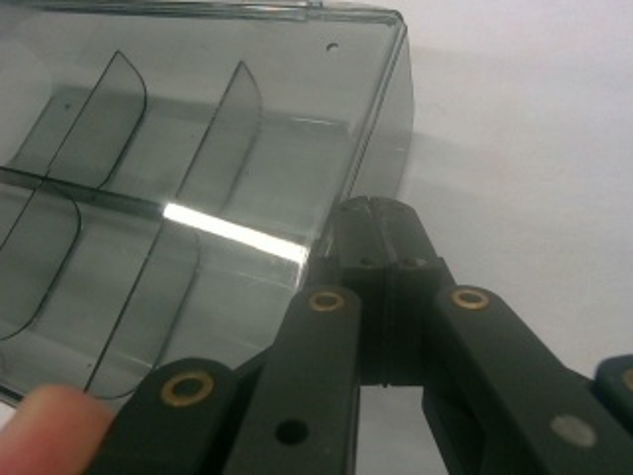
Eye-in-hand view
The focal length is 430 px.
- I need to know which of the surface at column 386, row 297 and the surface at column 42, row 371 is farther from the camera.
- the surface at column 42, row 371
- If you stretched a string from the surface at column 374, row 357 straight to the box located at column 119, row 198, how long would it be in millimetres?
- approx. 125 mm
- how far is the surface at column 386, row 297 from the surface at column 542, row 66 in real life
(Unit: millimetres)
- approx. 121 mm
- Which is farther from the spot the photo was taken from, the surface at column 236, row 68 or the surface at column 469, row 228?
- the surface at column 236, row 68
